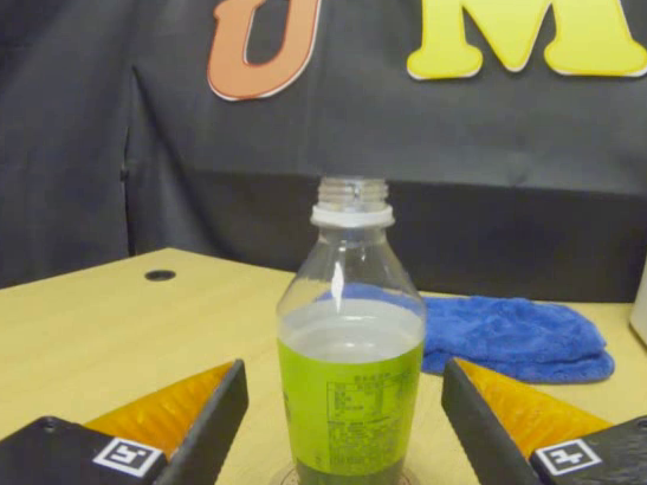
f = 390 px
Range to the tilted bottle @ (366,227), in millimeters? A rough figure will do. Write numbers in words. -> Not in the image
Where in the image can you see the blue cloth? -> (517,337)
How far off is the surface at (564,254) from whoever took this picture, in millimeters? A rough figure will do. Write numbers in words. -> Four hundred forty-three millimetres
